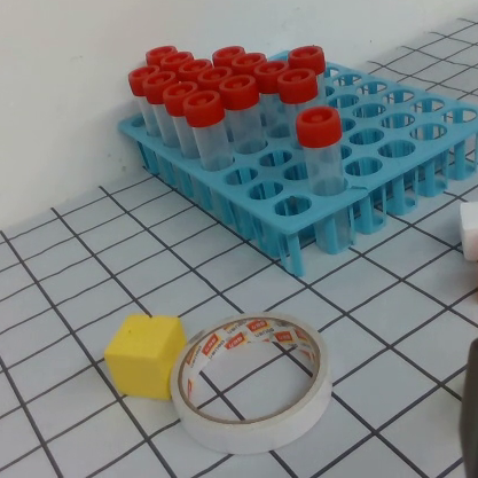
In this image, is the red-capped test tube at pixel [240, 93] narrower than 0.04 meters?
yes
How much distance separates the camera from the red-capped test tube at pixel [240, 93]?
I'd estimate 0.519 meters.
